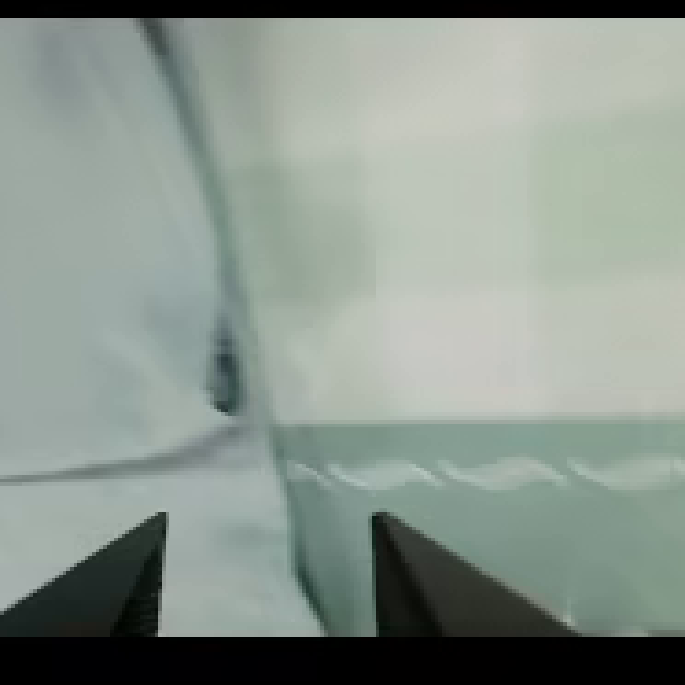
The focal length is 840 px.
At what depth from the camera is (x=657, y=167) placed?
0.211 meters

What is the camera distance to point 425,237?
0.233 m

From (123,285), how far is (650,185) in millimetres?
154

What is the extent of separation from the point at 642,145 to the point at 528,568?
0.140 meters

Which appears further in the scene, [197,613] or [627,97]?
[197,613]

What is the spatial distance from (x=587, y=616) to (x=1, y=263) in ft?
0.742

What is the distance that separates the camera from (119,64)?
0.754 ft

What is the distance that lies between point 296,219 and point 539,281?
0.224 feet

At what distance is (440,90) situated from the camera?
0.213 metres

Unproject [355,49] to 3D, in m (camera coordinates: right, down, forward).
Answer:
(0.003, -0.073, 0.213)

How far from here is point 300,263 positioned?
0.247 metres

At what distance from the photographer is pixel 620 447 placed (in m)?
0.250

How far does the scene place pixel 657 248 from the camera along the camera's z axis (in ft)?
0.721

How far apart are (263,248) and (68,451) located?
123 millimetres

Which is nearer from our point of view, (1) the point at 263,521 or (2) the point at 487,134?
(2) the point at 487,134

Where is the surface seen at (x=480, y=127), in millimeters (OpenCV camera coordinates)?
(34, -53, 215)

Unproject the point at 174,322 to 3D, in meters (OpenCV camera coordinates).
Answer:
(-0.054, -0.007, 0.268)

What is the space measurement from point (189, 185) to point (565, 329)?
0.369 feet

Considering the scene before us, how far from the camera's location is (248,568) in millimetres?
316

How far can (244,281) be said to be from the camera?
0.834ft

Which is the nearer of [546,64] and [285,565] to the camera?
[546,64]
